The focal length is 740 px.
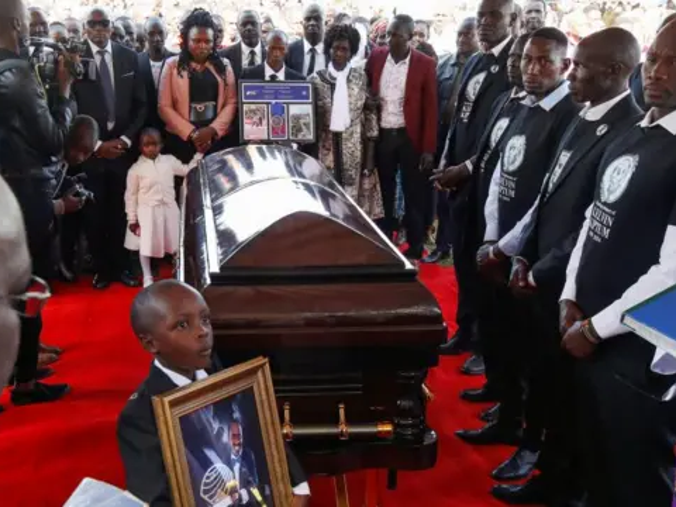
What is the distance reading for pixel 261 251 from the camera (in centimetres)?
207

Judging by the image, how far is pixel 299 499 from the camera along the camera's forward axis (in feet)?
5.80

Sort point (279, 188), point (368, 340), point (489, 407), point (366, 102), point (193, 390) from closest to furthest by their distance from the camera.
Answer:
1. point (193, 390)
2. point (368, 340)
3. point (279, 188)
4. point (489, 407)
5. point (366, 102)

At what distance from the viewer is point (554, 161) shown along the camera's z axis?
2.67 m

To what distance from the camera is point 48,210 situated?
3504 millimetres

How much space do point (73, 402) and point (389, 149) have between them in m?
3.29

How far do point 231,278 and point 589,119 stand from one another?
1.37 meters

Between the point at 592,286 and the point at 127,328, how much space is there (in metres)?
3.04

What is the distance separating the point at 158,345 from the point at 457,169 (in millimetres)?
2390

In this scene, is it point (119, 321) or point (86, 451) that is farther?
point (119, 321)

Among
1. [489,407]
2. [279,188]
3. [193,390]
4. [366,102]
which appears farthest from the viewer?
[366,102]

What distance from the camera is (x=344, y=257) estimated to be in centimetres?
208

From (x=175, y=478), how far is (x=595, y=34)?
200cm

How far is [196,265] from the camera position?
231 centimetres

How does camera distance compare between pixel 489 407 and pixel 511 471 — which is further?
pixel 489 407

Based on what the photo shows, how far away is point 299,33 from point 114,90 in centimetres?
384

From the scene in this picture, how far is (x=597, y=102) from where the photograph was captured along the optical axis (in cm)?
255

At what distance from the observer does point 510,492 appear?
2.66m

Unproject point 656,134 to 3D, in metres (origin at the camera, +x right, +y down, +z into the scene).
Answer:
(0.88, -0.33, 2.01)

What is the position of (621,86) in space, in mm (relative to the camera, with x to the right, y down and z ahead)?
(982, -578, 2526)

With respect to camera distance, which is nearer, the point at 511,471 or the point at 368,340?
the point at 368,340

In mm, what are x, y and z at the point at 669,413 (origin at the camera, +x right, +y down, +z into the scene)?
(975, 470, 2142)

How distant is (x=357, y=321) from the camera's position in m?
1.95
